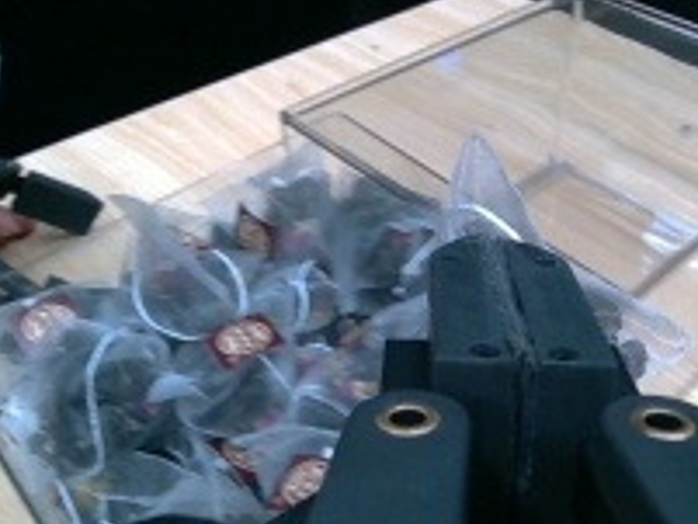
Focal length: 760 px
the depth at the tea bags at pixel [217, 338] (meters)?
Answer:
0.230 m
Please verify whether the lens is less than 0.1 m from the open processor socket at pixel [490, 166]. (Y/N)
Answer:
This image doesn't seem to have an open processor socket in it.
